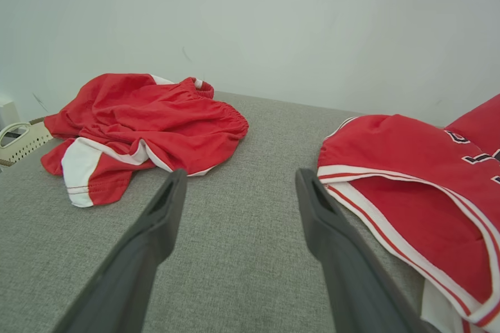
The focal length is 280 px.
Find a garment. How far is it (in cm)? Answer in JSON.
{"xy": [140, 122], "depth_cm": 27.7}
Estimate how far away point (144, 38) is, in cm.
60.4
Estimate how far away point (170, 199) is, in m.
0.089
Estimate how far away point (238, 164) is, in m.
0.273
